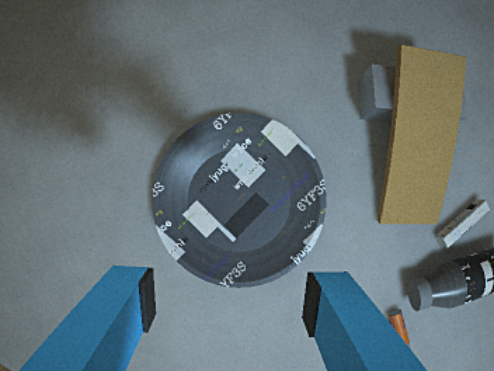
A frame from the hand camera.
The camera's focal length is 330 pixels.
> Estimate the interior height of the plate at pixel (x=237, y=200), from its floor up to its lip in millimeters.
14
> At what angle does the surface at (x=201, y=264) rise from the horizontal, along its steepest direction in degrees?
30
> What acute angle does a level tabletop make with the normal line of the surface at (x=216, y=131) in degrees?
59
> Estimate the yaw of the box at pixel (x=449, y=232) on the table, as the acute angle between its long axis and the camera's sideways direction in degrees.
35
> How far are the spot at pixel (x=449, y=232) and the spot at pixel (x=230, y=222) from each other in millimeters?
216
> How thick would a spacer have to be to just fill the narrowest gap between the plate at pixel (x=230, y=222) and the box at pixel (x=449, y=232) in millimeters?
125
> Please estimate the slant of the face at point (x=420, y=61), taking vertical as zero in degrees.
65
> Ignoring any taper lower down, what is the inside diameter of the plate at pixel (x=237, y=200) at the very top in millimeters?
147
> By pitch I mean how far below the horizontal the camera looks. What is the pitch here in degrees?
87
